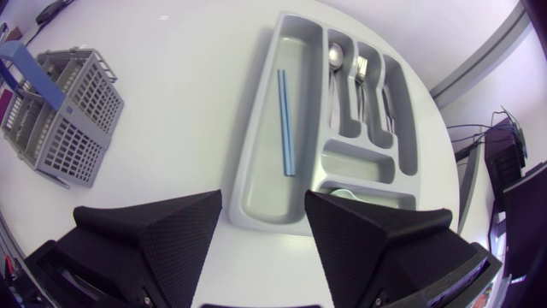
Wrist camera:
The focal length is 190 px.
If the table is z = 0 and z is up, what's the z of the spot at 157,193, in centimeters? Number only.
0.0
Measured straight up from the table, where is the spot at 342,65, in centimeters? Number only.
1.9
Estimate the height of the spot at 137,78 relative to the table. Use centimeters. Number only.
0.0
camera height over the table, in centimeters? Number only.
24.0
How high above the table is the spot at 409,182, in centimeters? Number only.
4.1
